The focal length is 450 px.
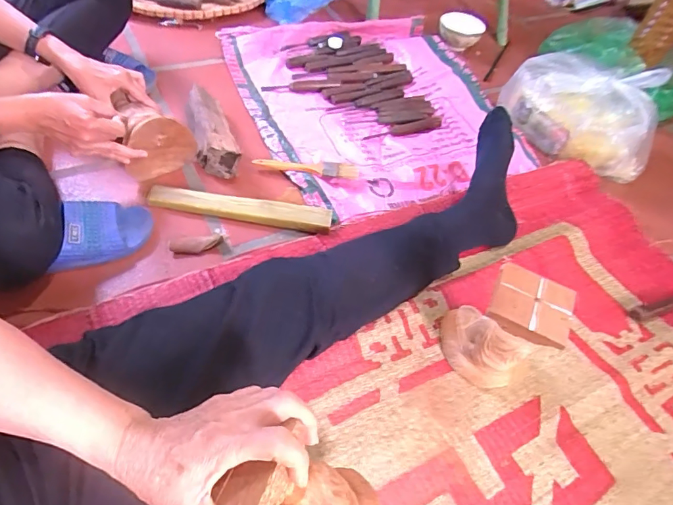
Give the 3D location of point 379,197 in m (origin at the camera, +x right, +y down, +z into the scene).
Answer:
(0.072, -0.091, 0.755)

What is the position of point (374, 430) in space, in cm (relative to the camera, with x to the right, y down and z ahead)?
(4.4, 20.8, 52.7)

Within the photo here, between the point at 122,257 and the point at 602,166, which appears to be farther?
the point at 602,166

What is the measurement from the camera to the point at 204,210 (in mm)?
686

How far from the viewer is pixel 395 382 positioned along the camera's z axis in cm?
56.4

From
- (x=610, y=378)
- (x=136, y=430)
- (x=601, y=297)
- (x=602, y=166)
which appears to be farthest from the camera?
(x=602, y=166)

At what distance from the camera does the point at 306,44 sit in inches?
39.37

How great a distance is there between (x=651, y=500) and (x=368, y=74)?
2.750ft

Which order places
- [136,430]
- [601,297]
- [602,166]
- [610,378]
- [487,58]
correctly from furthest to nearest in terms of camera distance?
[487,58]
[602,166]
[601,297]
[610,378]
[136,430]

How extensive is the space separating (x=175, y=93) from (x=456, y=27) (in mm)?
653

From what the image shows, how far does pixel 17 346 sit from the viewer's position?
321 millimetres

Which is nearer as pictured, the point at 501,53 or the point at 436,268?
the point at 436,268

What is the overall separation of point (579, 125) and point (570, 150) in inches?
1.95

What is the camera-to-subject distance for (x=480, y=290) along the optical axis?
0.65 meters

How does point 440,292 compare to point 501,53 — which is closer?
point 440,292

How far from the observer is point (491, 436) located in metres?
0.54

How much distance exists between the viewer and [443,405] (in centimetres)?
55.6

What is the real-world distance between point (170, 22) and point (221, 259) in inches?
24.99

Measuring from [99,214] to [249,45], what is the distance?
0.55m

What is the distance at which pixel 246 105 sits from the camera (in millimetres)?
866

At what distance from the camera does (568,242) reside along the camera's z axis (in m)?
0.73

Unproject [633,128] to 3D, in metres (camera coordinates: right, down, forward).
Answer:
(0.500, -0.210, 0.777)

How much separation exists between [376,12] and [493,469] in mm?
963
